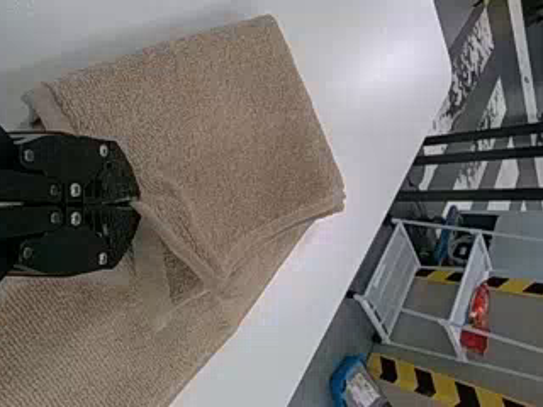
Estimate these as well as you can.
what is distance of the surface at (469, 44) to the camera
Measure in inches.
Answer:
123.8 in
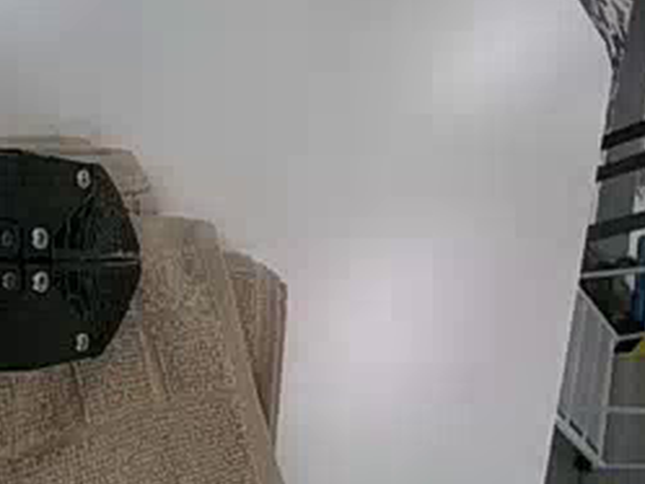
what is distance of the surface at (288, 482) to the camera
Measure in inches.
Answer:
10.1 in
